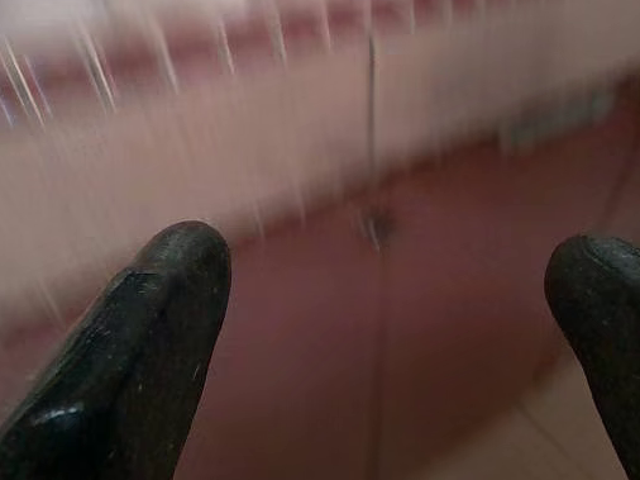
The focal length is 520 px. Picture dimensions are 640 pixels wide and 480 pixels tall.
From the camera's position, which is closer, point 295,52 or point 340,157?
point 295,52

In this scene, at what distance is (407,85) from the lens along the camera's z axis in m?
0.220

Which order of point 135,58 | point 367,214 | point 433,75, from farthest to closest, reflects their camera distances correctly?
point 367,214, point 433,75, point 135,58

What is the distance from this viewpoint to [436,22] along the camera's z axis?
0.678 ft

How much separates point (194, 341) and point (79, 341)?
0.89 inches

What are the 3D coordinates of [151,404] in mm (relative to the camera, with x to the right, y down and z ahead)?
(-22, 21, 69)

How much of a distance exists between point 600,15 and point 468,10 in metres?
0.107

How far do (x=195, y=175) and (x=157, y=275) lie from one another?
0.120 metres

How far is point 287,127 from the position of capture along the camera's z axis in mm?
202

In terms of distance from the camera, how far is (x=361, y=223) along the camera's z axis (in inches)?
12.90

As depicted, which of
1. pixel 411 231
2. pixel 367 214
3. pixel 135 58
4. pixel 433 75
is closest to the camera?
pixel 135 58

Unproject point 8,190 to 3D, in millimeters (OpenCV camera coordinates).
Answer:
(-94, -15, 159)

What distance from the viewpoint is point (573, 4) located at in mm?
246

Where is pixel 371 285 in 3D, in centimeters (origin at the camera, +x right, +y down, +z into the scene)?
(3.9, 3.4, 38.6)

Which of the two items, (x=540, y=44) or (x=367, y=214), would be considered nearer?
(x=540, y=44)

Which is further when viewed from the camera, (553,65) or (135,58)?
(553,65)

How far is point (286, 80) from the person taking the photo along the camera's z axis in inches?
7.43

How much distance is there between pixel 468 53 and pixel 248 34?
4.13 inches

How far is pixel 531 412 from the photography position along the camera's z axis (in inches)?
34.39

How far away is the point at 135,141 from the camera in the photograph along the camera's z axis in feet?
0.565

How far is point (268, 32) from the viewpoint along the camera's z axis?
0.185 meters

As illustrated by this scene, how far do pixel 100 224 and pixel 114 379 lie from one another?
0.444ft

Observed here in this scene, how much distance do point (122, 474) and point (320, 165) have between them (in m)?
0.174
